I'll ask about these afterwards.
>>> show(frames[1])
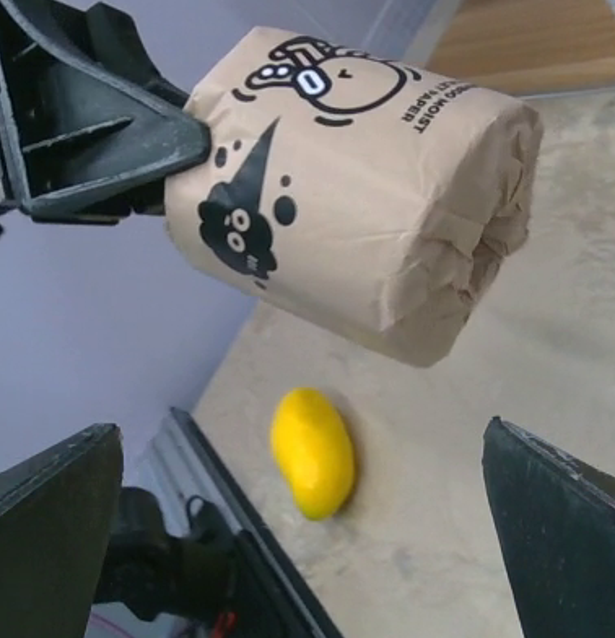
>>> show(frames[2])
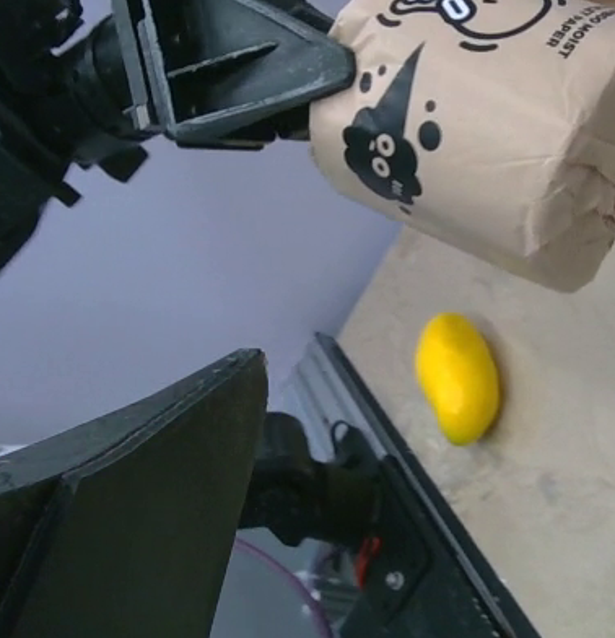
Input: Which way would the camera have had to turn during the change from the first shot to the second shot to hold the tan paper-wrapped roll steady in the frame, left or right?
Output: right
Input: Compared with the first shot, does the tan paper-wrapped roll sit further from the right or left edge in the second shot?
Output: left
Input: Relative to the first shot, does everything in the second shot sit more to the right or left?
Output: right
